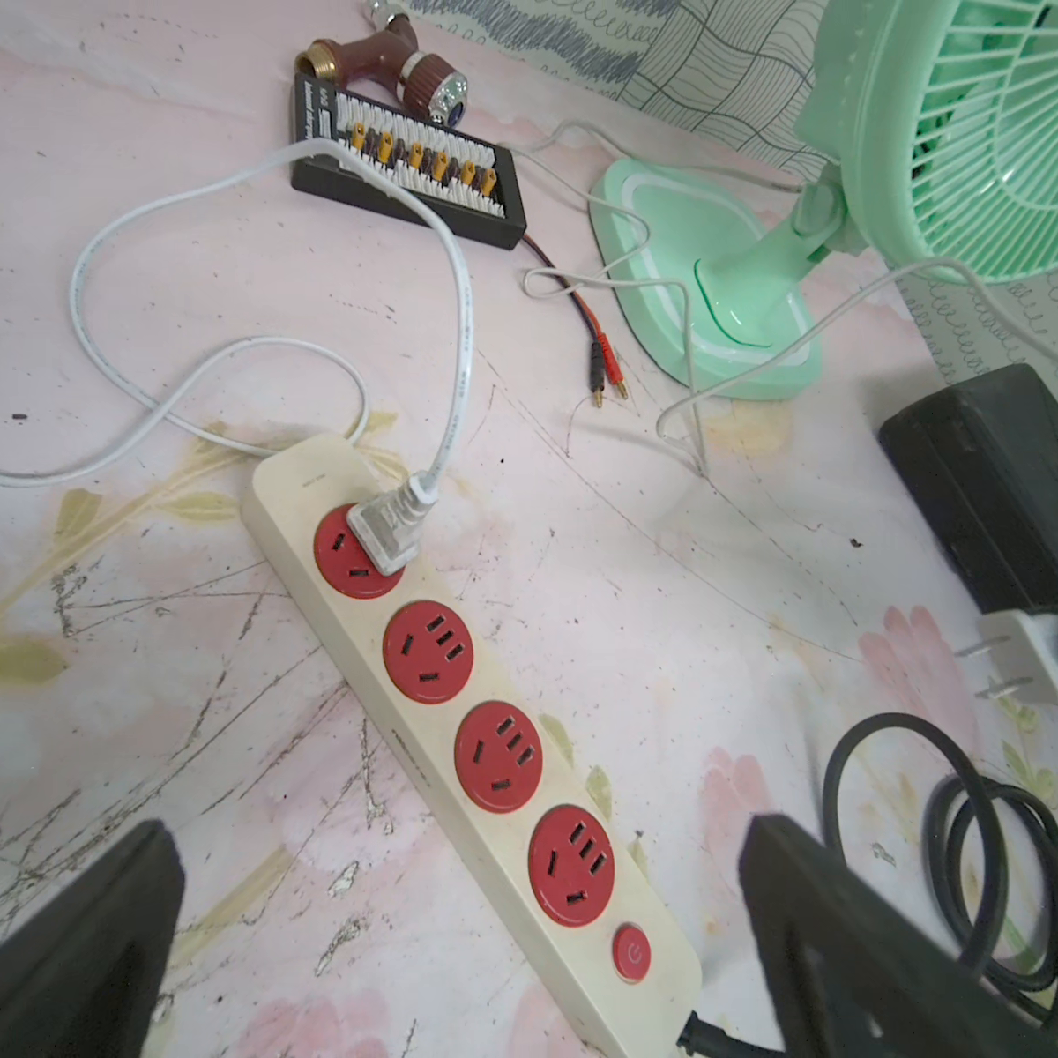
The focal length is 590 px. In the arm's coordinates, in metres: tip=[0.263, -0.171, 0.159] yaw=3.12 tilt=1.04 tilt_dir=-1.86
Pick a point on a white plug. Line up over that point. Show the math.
White plug: pixel (1024, 644)
Where the gripper would land: (300, 862)
Gap right in the image ≈ 0.191 m
Gap up in the image ≈ 0.054 m
Image right, in the arm's axes = (cos(yaw), sin(yaw)) = (cos(3.12), sin(3.12)) = (-1.000, 0.022)
Image up, in the arm's axes = (-sin(yaw), cos(yaw)) = (-0.022, -1.000)
Move = gap right × image right + gap up × image up = 0.191 × (-1.000, 0.022) + 0.054 × (-0.022, -1.000) = (-0.192, -0.050) m
New position = tip + move = (0.263, -0.171) + (-0.192, -0.050) = (0.071, -0.221) m
Distance to move = √((-0.192)² + (-0.050)²) = 0.198 m
Lined up before moving (within 0.02 m)? 0.198 ≥ 0.02, so no
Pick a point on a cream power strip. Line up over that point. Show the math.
Cream power strip: pixel (594, 931)
Where the gripper would land: (300, 862)
Gap right in the image ≈ 0.103 m
Gap up in the image ≈ -0.021 m
Image right, in the arm's axes = (cos(yaw), sin(yaw)) = (cos(3.12), sin(3.12)) = (-1.000, 0.022)
Image up, in the arm's axes = (-sin(yaw), cos(yaw)) = (-0.022, -1.000)
Move = gap right × image right + gap up × image up = 0.103 × (-1.000, 0.022) + (-0.021) × (-0.022, -1.000) = (-0.103, 0.023) m
New position = tip + move = (0.263, -0.171) + (-0.103, 0.023) = (0.160, -0.148) m
Distance to move = √((-0.103)² + 0.023²) = 0.106 m
Lined up before moving (within 0.02 m)? 0.106 ≥ 0.02, so no
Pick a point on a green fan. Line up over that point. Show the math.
Green fan: pixel (1012, 122)
Where the gripper would land: (300, 862)
Gap right in the image ≈ 0.244 m
Gap up in the image ≈ 0.271 m
Image right, in the arm's axes = (cos(yaw), sin(yaw)) = (cos(3.12), sin(3.12)) = (-1.000, 0.022)
Image up, in the arm's axes = (-sin(yaw), cos(yaw)) = (-0.022, -1.000)
Move = gap right × image right + gap up × image up = 0.244 × (-1.000, 0.022) + 0.271 × (-0.022, -1.000) = (-0.250, -0.266) m
New position = tip + move = (0.263, -0.171) + (-0.250, -0.266) = (0.013, -0.437) m
Distance to move = √((-0.250)² + (-0.266)²) = 0.365 m
Lined up before moving (within 0.02 m)? 0.365 ≥ 0.02, so no
